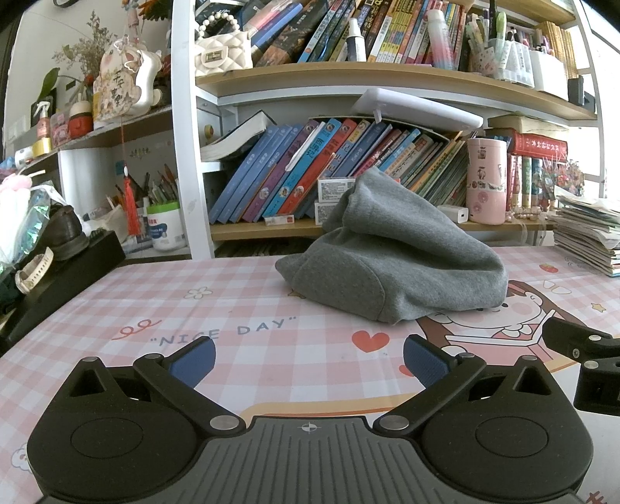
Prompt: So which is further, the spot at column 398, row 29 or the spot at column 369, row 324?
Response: spot at column 398, row 29

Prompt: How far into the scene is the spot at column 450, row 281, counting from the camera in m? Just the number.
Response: 0.27

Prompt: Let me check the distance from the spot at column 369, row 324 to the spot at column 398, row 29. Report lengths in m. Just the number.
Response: 0.57

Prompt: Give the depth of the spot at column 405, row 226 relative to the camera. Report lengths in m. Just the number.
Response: 0.29

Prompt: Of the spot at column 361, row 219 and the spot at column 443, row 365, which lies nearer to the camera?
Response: spot at column 443, row 365

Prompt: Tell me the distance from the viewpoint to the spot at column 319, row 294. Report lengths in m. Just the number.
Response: 0.32

